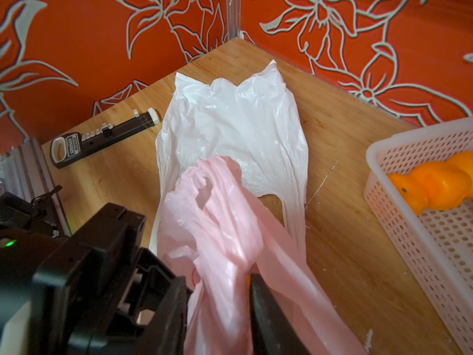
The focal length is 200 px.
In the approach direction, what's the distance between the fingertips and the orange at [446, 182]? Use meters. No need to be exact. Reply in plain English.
The orange at [446, 182] lies ahead of the gripper tips, along the gripper axis, by 0.21m.
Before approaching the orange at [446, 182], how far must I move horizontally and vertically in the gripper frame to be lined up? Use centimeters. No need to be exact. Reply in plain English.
The alignment correction needed for the orange at [446, 182] in the gripper's own frame is 35cm to the right and 6cm down.
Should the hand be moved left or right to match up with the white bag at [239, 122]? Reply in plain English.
The lateral correction needed for the white bag at [239, 122] is to the right.
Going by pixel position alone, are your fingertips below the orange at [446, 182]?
Yep.
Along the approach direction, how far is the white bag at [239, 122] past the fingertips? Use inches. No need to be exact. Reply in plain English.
Only counting the approach direction, the white bag at [239, 122] is forward of the fingertip plane by 17in.
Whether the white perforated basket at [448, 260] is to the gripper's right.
Yep.
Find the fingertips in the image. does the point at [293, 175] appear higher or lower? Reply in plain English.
The point at [293, 175] is higher in the image.
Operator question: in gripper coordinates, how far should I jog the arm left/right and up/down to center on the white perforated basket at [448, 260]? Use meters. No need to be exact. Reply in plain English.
To line the gripper up with the white perforated basket at [448, 260] in its own frame, it should move 0.26m to the right and 0.10m down.
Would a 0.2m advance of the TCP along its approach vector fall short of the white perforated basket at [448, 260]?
Nope.
